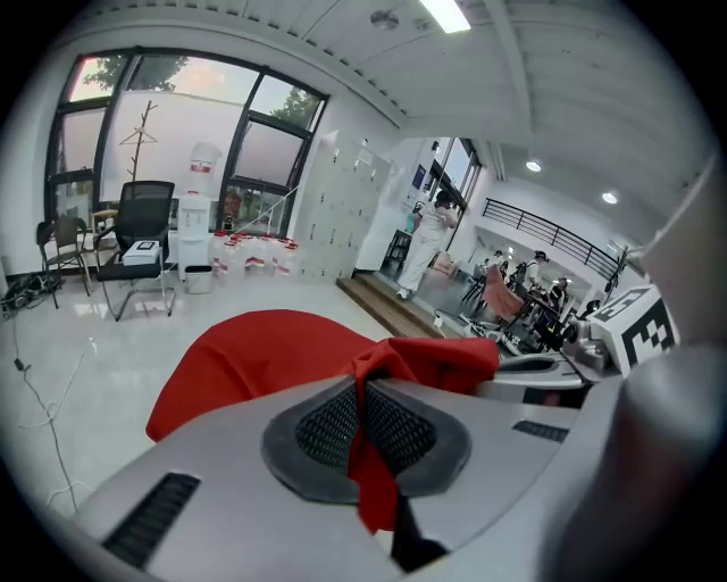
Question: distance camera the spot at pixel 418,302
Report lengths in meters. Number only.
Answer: 2.203

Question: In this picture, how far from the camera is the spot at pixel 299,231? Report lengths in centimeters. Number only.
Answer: 193.3

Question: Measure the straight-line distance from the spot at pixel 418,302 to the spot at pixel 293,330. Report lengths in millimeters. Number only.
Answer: 2023

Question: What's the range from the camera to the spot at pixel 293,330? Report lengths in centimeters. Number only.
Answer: 44.4

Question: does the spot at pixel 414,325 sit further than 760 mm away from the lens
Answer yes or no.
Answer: Yes

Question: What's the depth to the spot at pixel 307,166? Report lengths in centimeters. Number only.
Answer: 183.0

